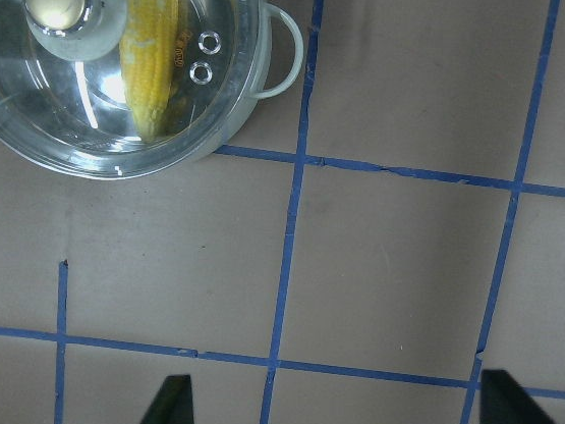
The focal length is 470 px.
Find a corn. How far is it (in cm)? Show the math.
Pixel: (148, 42)
Edge pixels: (120, 54), (173, 54)
Apparent size = 173 − 120 = 53 px
Physical size ≈ 4.2 cm
Depth = focal length × physical size ÷ apparent size = 470 × 4.2 ÷ 53 = 37.2 cm
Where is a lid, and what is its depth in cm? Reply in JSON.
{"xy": [105, 32], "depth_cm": 31.8}
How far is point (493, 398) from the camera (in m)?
0.135
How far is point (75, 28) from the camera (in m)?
0.298
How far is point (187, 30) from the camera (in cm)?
40.5
